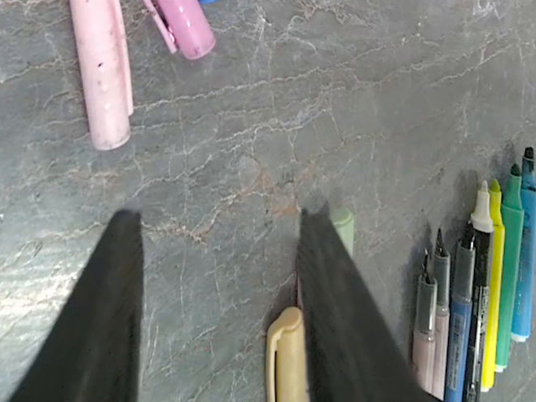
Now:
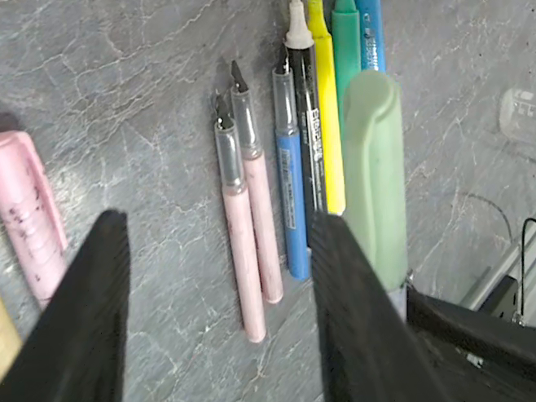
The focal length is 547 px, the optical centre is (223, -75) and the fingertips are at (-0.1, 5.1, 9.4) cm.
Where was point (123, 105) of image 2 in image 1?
[373, 244]
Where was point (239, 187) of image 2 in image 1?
[431, 336]
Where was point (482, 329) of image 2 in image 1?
out of view
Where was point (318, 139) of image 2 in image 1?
[484, 314]
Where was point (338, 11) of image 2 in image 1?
[507, 206]
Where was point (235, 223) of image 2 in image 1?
[422, 367]
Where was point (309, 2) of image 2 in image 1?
[491, 193]
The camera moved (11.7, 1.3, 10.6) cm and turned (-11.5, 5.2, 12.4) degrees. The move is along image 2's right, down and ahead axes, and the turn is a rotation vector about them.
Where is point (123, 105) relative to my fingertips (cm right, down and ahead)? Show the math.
In image 1: (373, 244)
Lens distortion: small
Without the rotation = (373, 244) rotated by (11.5, -5.2, -12.4) degrees = (358, 77)
Disparity in x = 358 − 123 = 235 px
Pixels from centre = 358 − 223 = 135 px
Depth = (focal length × move right − pixels from centre × move ahead) ÷ disparity = (547 × 11.7 − 135 × 10.6) ÷ 235 = (6399.9 − 1431) ÷ 235 = 4968.9 ÷ 235 = 21.1 cm
Right of the camera ≈ -3.9 cm
Down from the camera ≈ 6.5 cm
From the fingertips = (right, down, depth) − fingertips = (-3.9, 6.5, 21.1) − (-0.1, 5.1, 9.4) = (-3.8, 1.4, 11.7) cm
Between the fingers? no
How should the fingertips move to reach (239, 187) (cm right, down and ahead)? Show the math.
In image 1: (431, 336)
Lens distortion: small
Without the rotation = (431, 336) rotated by (11.5, -5.2, -12.4) degrees = (418, 136)
Disparity in x = 418 − 239 = 179 px
Pixels from centre = 418 − 223 = 195 px
Depth = (focal length × move right − pixels from centre × move ahead) ÷ disparity = (547 × 11.7 − 195 × 10.6) ÷ 179 = (6399.9 − 2067) ÷ 179 = 4332.9 ÷ 179 = 24.2 cm
Right of the camera ≈ 0.7 cm
Down from the camera ≈ 10.9 cm
From the fingertips = (right, down, depth) − fingertips = (0.7, 10.9, 24.2) − (-0.1, 5.1, 9.4) = (0.8, 5.8, 14.8) cm
Between the fingers? no
